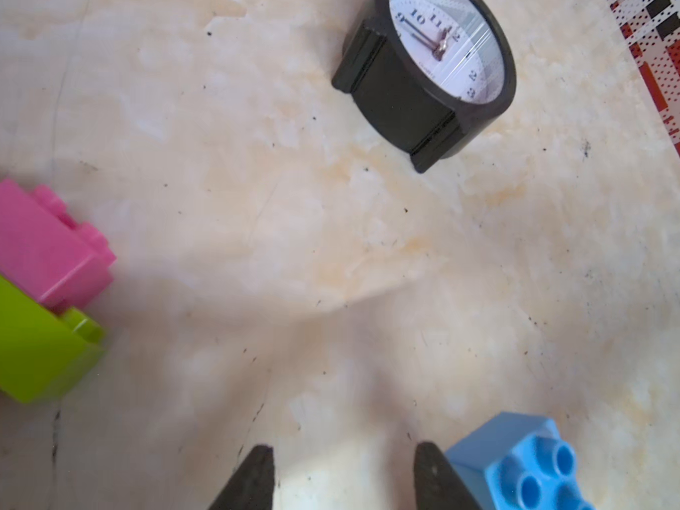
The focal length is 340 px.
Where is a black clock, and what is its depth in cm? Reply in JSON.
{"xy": [434, 49], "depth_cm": 20.6}
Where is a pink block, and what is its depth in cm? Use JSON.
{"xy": [50, 253], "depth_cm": 9.8}
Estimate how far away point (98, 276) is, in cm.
11.4
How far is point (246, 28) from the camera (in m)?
0.185
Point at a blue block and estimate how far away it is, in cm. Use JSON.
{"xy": [514, 462], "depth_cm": 9.2}
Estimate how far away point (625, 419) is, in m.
0.240
